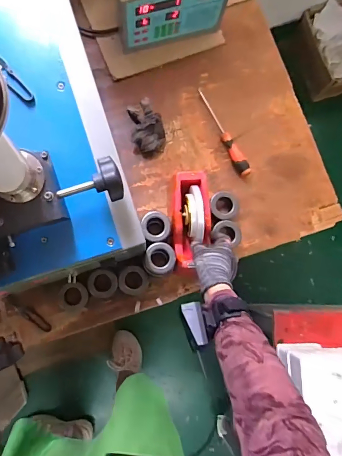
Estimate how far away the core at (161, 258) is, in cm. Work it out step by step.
Edge pixels: (159, 242), (159, 275)
Physical size across the view ≈ 6.8 cm
Size in the image = 275 − 242 = 33 px
Focal length ≈ 350 px
Distance = focal length × physical size ÷ size in the image = 350 × 6.8 ÷ 33 = 72.1 cm
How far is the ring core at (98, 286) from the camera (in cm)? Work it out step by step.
Edge pixels: (86, 283), (117, 283)
Physical size across the view ≈ 6.3 cm
Size in the image = 117 − 86 = 31 px
Distance = focal length × physical size ÷ size in the image = 350 × 6.3 ÷ 31 = 71.1 cm
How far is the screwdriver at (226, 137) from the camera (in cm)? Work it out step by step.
Edge pixels: (200, 88), (244, 176)
Physical size across the view ≈ 21.9 cm
Size in the image = √((244 − 200)² + (176 − 88)²) = 98 px
Distance = focal length × physical size ÷ size in the image = 350 × 21.9 ÷ 98 = 78.2 cm
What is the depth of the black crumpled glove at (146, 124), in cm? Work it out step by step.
Edge pixels: (140, 101), (155, 156)
Physical size across the view ≈ 12.4 cm
Size in the image = √((155 − 140)² + (156 − 101)²) = 57 px
Distance = focal length × physical size ÷ size in the image = 350 × 12.4 ÷ 57 = 76.1 cm
